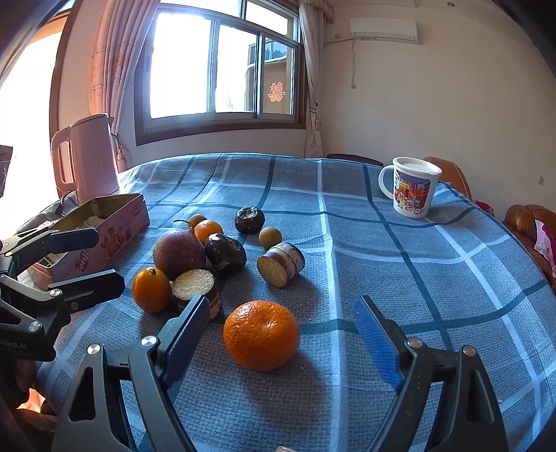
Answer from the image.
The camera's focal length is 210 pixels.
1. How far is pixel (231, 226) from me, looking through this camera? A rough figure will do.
approximately 0.3 metres
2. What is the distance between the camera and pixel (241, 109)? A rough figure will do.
approximately 1.6 metres
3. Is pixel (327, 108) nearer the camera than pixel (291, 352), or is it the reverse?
pixel (291, 352)
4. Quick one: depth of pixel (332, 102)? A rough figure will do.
approximately 2.1 metres
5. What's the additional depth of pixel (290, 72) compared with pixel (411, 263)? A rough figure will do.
approximately 1.6 metres
